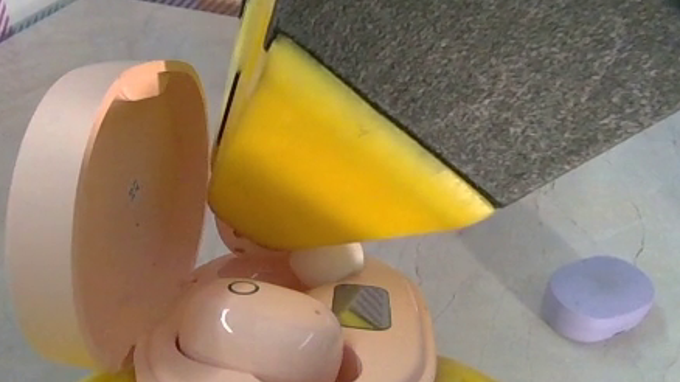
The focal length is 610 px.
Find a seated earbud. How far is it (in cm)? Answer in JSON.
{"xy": [263, 329], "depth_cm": 7.2}
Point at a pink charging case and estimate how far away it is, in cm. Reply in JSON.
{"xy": [111, 177], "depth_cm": 7.5}
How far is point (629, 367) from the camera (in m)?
0.32
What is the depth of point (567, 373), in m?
0.31
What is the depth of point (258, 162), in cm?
7.9
